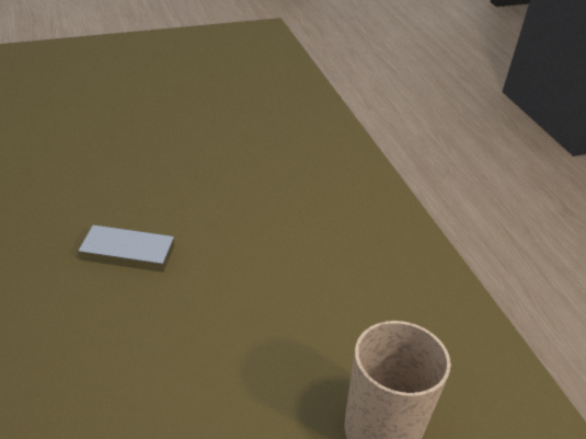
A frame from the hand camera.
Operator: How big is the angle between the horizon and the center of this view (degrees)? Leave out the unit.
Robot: 39
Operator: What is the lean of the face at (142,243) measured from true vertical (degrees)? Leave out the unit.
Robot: 90
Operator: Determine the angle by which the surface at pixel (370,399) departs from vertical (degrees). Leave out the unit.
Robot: 2
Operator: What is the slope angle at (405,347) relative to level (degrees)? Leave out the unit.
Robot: 88
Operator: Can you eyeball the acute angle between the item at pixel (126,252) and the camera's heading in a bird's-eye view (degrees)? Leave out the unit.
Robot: 85
